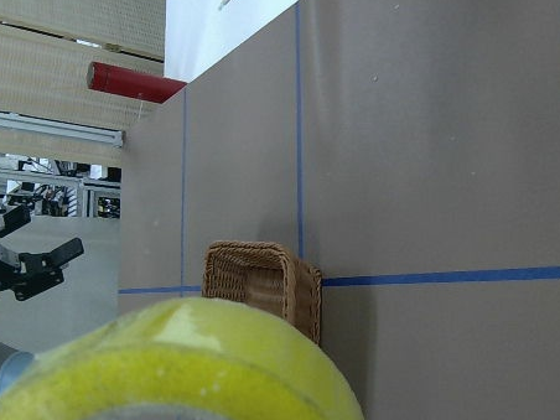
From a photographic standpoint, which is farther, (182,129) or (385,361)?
(182,129)

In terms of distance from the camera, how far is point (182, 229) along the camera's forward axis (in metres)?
1.11

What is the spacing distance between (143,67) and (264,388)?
195.9 centimetres

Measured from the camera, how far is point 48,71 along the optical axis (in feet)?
5.93

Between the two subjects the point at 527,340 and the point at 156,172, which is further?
the point at 156,172

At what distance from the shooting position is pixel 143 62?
1.95 meters

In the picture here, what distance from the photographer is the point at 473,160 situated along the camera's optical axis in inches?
20.89

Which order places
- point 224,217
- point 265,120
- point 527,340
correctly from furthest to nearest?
point 224,217, point 265,120, point 527,340

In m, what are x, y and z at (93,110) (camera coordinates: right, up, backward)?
(-0.602, 0.320, -1.878)

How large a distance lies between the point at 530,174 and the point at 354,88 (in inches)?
10.70

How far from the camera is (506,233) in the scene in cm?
49.3

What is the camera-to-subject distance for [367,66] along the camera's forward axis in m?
0.68

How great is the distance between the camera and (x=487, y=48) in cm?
52.8

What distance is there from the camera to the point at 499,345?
48.9cm

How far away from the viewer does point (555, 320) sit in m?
0.45

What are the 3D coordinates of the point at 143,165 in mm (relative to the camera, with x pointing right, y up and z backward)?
(-317, 103, -1341)

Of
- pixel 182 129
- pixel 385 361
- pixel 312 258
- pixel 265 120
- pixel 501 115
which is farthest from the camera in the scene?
pixel 182 129

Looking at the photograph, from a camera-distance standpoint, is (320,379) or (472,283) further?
(472,283)

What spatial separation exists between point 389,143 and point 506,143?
5.98 inches

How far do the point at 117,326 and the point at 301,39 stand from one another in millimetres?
727

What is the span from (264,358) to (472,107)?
18.86 inches

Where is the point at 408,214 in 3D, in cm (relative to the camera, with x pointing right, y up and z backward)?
(13.5, -0.5, -59.7)

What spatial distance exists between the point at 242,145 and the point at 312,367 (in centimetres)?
81.7
